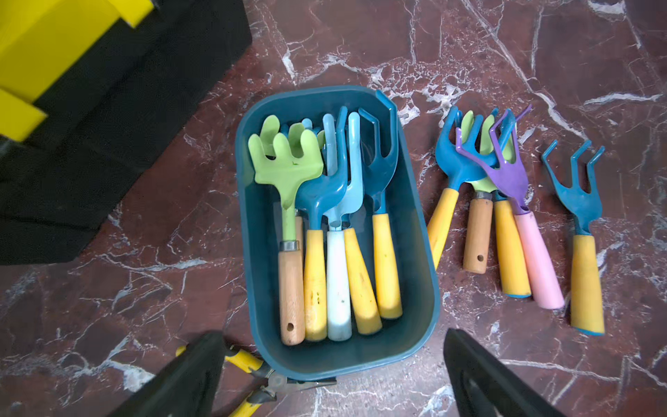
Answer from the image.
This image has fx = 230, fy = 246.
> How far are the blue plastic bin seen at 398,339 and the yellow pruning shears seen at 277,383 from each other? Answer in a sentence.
The distance of the blue plastic bin seen at 398,339 from the yellow pruning shears seen at 277,383 is about 12.9 centimeters.
